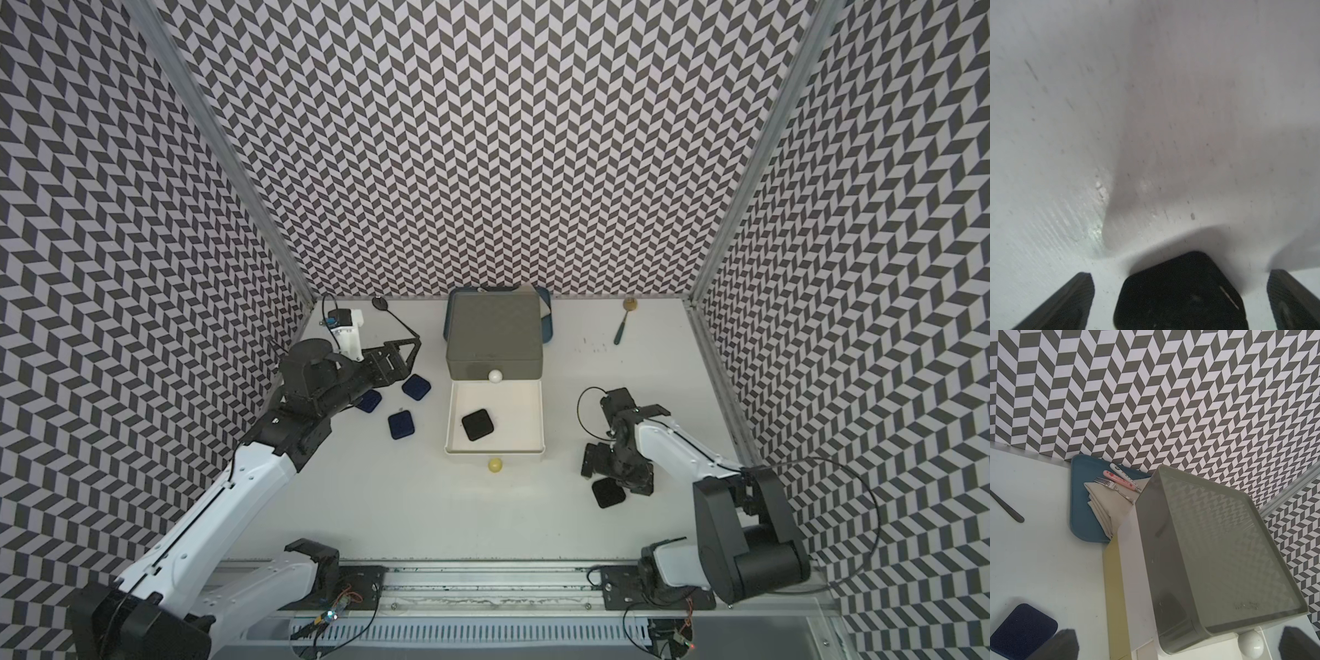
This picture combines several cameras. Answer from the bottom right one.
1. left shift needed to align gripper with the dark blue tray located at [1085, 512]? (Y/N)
Y
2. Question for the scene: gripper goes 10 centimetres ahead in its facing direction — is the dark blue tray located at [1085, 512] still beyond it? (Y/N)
Y
